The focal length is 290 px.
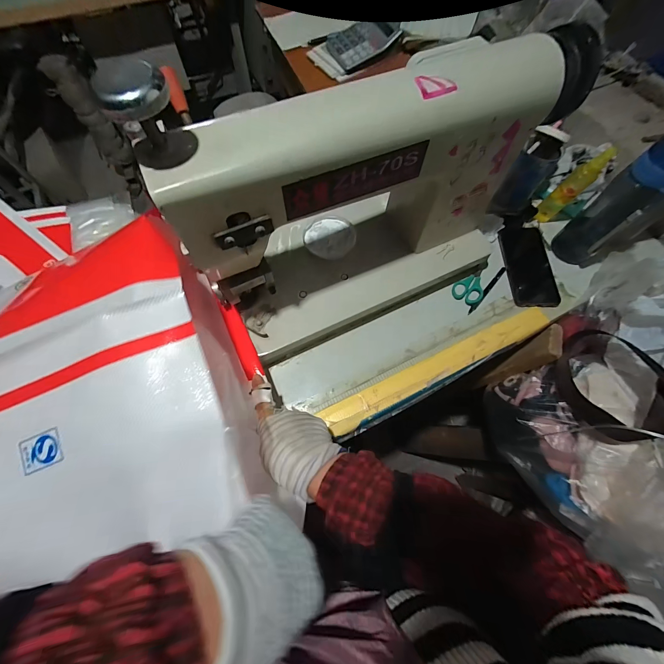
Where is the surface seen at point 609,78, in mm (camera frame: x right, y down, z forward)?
(613, -560, 651)

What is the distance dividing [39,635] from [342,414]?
0.356m

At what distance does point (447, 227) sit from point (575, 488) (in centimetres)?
48.8

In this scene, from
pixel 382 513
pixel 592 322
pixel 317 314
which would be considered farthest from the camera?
pixel 592 322

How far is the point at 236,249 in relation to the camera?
32.2 cm

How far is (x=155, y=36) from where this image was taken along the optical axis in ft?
4.125

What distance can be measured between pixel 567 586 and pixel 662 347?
453mm

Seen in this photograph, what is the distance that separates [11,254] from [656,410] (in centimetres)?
104.4

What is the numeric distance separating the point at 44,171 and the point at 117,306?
1.887m

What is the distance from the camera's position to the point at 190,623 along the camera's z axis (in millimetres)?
149

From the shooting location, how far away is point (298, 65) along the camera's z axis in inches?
31.90

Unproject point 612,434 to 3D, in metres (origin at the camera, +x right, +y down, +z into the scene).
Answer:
(0.466, 0.170, 0.489)

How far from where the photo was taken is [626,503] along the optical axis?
0.423 metres

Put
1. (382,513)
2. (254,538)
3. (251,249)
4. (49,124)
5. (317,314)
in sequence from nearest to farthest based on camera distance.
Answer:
(254,538) → (382,513) → (251,249) → (317,314) → (49,124)

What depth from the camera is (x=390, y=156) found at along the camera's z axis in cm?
30.3

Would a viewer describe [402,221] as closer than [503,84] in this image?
No

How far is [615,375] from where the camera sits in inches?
20.32

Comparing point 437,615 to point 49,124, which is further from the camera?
point 49,124

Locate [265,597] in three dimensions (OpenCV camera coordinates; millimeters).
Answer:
(-41, 161, 179)

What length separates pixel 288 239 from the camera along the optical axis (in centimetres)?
51.8

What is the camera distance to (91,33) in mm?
1163

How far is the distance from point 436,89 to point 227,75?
1953 millimetres

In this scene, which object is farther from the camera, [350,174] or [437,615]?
[350,174]
